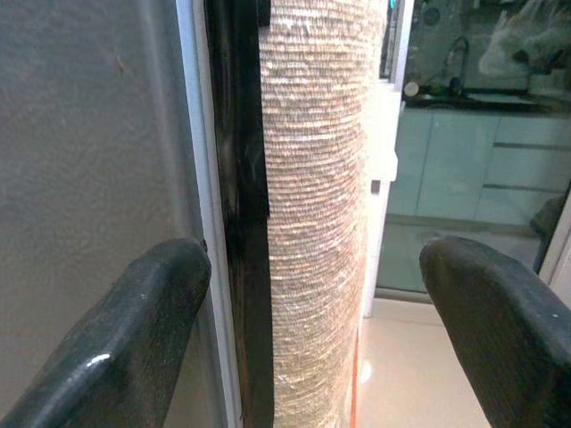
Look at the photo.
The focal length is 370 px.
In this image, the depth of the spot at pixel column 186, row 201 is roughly 9 cm.
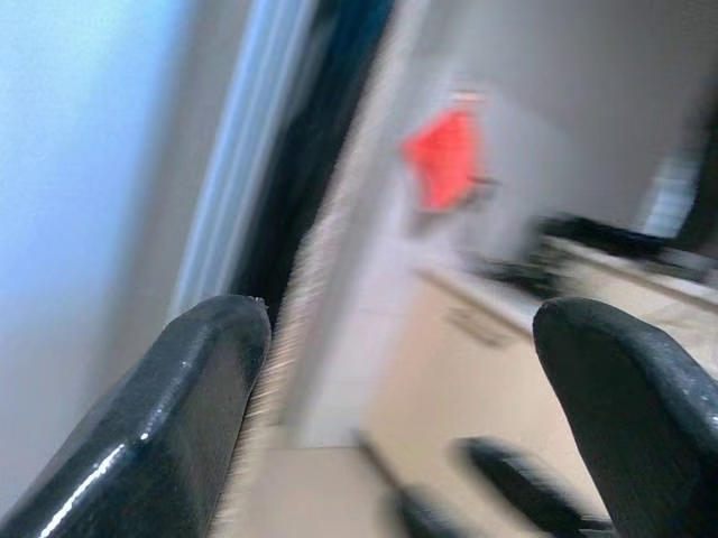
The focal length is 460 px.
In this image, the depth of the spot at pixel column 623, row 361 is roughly 7 cm.
